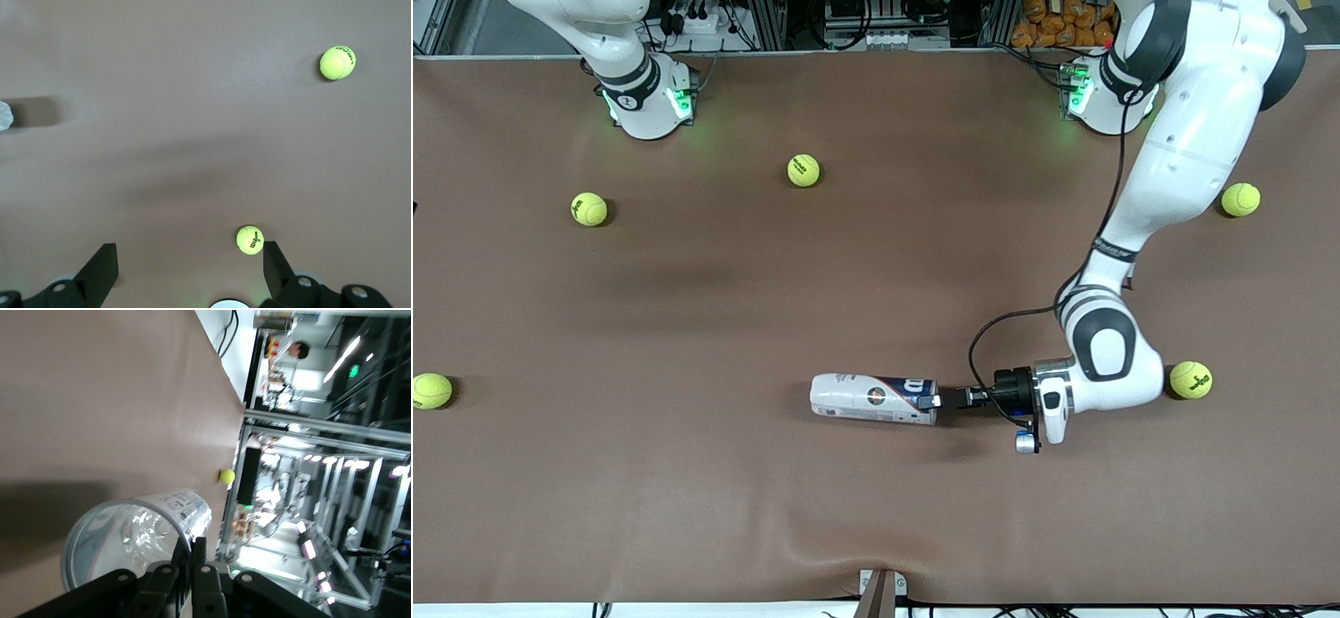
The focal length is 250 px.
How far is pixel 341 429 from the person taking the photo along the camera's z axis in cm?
122.6

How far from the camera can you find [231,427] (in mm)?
1143

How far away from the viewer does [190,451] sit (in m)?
0.620

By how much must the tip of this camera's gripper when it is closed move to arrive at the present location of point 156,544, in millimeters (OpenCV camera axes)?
(-36, 9, 62)

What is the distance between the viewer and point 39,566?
235 mm

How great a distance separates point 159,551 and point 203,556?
0.323ft

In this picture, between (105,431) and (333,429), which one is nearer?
(105,431)

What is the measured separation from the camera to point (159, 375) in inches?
15.19

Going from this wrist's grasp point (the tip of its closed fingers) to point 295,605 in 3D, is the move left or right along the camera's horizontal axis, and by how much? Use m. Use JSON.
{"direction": "right", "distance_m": 0.044}

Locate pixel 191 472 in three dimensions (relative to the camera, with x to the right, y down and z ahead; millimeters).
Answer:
(-42, 14, 660)

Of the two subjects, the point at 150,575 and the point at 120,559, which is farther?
the point at 120,559

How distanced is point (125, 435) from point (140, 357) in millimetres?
106

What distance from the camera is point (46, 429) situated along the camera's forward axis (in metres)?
0.213

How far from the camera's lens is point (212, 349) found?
625 millimetres

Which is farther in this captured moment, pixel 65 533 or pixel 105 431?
pixel 105 431

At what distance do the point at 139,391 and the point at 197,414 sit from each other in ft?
0.919

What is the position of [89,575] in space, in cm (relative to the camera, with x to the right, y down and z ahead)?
(-8.4, 7.7, 17.5)

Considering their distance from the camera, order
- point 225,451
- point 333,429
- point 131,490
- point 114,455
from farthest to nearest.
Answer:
1. point 333,429
2. point 225,451
3. point 131,490
4. point 114,455

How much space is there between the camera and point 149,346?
34.4 cm

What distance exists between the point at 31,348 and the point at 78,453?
102 mm

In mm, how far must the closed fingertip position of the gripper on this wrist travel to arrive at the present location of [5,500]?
152

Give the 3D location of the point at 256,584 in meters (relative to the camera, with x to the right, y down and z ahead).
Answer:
(0.021, 0.051, 0.108)

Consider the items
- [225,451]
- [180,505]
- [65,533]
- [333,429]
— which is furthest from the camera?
[333,429]

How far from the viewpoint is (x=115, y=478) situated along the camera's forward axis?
329 millimetres

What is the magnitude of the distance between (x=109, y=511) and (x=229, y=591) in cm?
12.3

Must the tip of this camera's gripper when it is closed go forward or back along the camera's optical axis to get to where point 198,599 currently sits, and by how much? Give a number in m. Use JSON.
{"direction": "back", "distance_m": 0.071}
